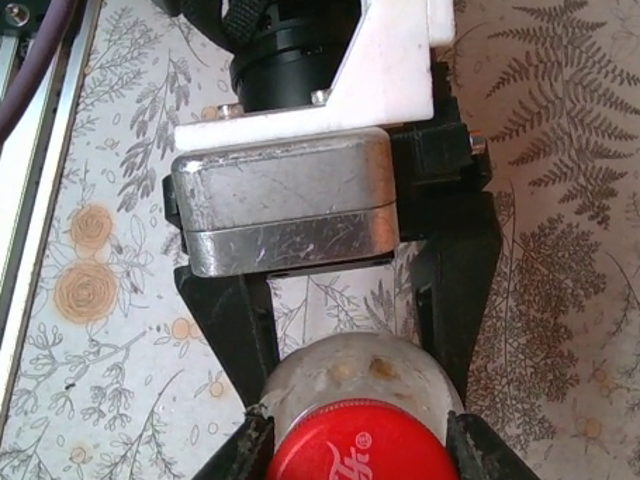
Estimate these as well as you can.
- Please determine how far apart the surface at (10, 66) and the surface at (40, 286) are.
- approximately 15.2 cm
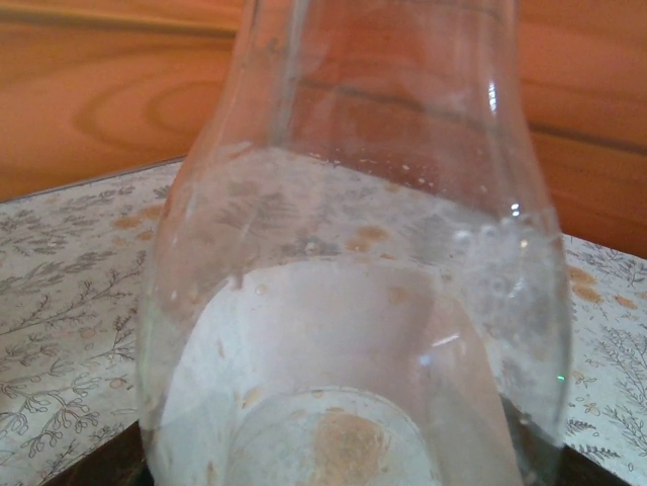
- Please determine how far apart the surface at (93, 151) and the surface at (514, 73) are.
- approximately 60.6 cm
